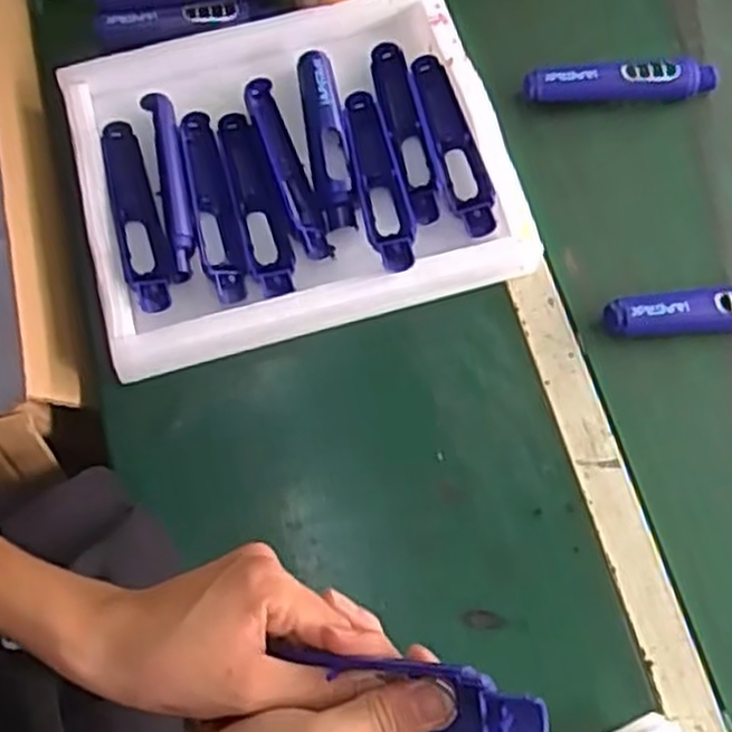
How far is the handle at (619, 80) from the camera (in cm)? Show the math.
Edge pixels: (522, 83), (717, 79)
Physical span ≈ 17.4 cm
Span in pixels = √((717 − 522)² + (83 − 79)²) = 195 px
Focal length ≈ 870 px
Depth = focal length × physical span / span in pixels = 870 × 17.4 / 195 = 77.6 cm
